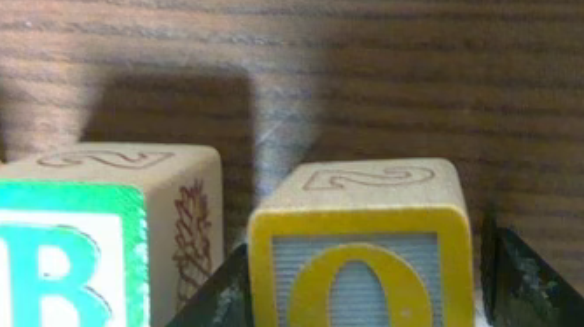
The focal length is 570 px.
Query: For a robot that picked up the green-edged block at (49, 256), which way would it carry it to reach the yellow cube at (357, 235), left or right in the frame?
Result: right
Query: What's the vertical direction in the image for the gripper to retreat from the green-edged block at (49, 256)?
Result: down
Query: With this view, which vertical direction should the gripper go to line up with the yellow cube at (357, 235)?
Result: up
